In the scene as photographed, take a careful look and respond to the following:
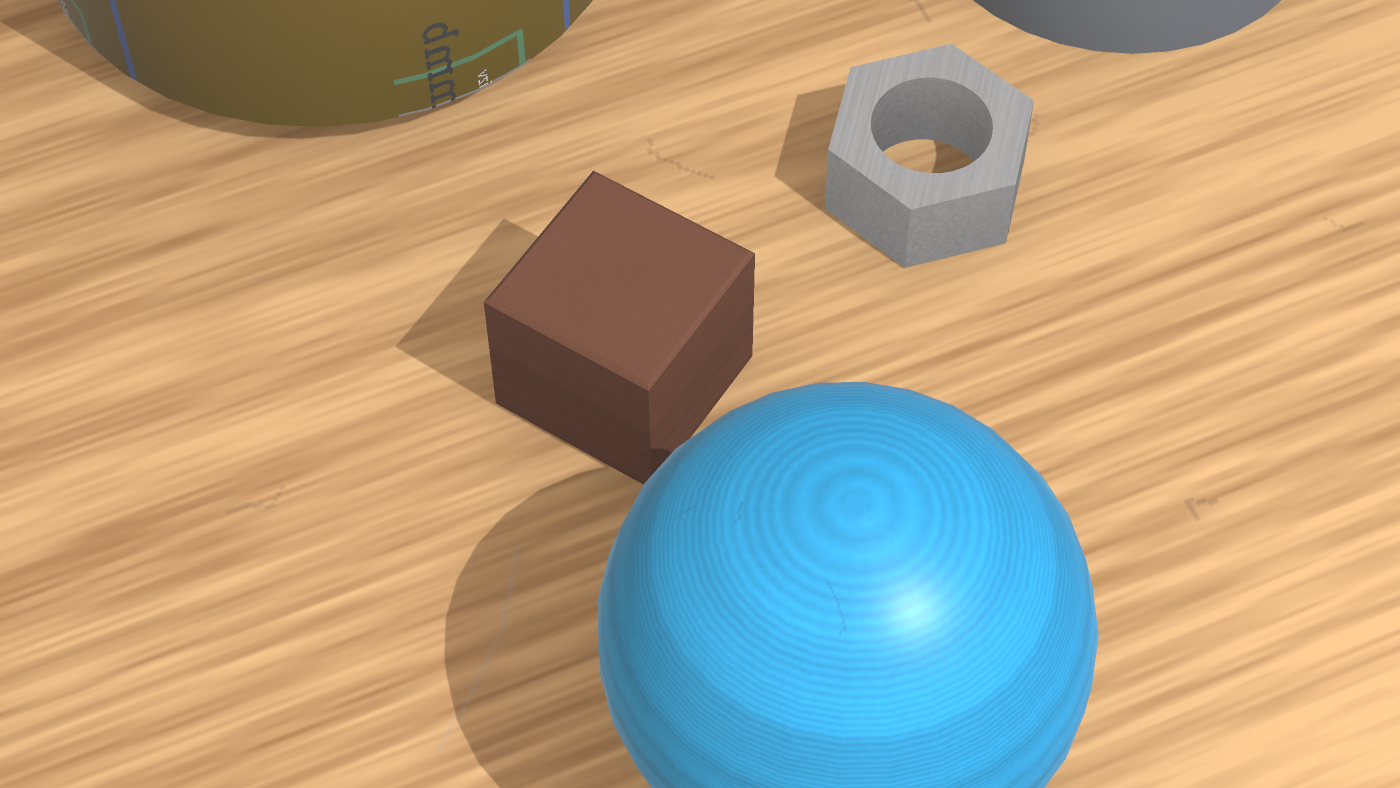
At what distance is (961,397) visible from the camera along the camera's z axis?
35.7 cm

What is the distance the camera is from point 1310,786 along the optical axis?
0.326 m

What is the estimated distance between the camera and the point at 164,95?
377 mm

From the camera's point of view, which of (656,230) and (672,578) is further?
(656,230)

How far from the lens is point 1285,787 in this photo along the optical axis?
32.6 centimetres

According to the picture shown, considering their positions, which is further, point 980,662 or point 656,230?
point 656,230

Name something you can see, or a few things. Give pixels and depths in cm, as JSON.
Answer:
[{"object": "ball", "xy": [847, 603], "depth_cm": 27.8}]

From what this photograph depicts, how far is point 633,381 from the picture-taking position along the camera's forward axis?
0.329 metres

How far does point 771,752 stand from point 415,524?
0.082m

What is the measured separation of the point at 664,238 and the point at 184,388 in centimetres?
6.9

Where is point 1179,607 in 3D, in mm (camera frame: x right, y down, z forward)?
(61, 27, 339)

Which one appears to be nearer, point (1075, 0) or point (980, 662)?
point (980, 662)

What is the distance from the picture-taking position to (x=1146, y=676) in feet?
1.095

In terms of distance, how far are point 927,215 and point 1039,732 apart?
0.308 feet

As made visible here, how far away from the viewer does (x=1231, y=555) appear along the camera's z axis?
34.3 cm

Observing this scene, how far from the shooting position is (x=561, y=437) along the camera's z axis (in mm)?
352

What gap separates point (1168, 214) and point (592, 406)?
0.090 metres

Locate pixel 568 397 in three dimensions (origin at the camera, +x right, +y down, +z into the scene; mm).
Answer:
(-17, 0, 342)
